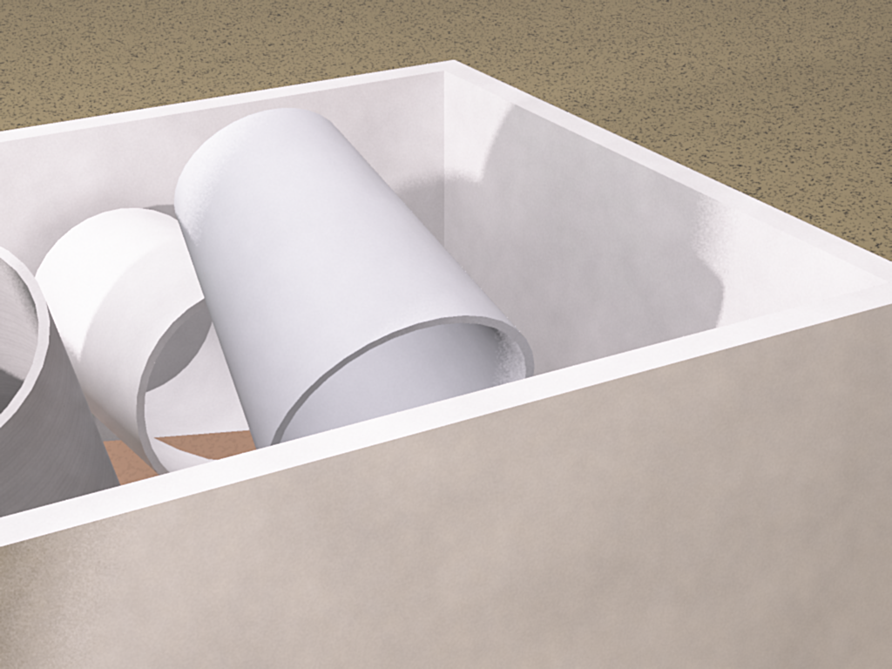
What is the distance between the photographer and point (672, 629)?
0.52 meters

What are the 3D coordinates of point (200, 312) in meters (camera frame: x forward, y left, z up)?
(0.704, 0.102, 0.009)

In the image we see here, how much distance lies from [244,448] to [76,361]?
2.76 inches

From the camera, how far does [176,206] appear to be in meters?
0.56

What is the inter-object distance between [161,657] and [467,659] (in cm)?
9.5

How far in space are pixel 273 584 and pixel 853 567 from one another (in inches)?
8.42

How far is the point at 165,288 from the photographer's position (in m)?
0.59

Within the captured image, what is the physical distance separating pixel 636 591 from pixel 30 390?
18.5cm

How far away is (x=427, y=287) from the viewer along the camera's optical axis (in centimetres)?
49.2

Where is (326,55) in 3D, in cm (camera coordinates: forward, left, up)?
(158.2, 11.2, 26.0)

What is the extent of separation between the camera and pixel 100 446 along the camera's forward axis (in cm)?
51.8

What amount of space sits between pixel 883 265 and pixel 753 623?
0.12 metres

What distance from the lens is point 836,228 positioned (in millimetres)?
1179

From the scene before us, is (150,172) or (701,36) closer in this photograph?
(150,172)

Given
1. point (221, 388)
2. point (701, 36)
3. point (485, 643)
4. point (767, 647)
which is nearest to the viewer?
point (485, 643)

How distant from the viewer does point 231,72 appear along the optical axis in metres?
1.53

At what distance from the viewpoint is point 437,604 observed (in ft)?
1.52

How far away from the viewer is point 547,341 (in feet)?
2.35

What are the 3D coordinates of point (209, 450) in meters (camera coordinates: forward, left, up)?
(0.642, 0.089, -0.044)

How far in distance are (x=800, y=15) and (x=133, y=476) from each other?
1243 mm

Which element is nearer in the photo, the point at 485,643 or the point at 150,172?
the point at 485,643

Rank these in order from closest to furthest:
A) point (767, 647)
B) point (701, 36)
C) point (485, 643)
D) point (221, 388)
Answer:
point (485, 643) → point (767, 647) → point (221, 388) → point (701, 36)

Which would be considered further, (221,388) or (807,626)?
(221,388)
